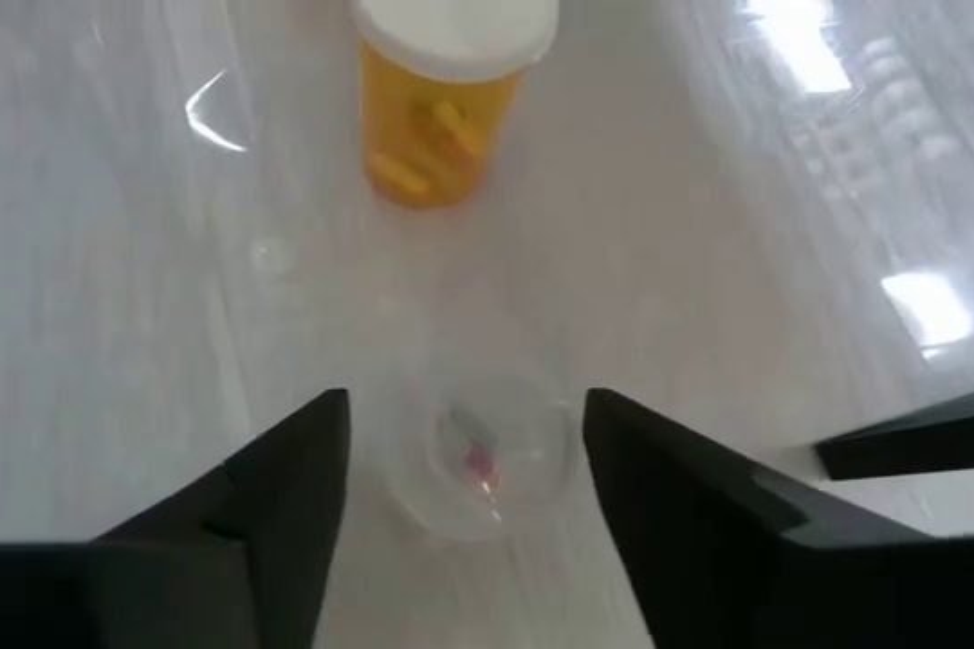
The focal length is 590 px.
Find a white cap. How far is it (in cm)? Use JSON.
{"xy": [462, 42], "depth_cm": 12.0}
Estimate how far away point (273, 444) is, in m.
0.08
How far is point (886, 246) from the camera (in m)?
0.19
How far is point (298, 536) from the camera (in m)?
0.07
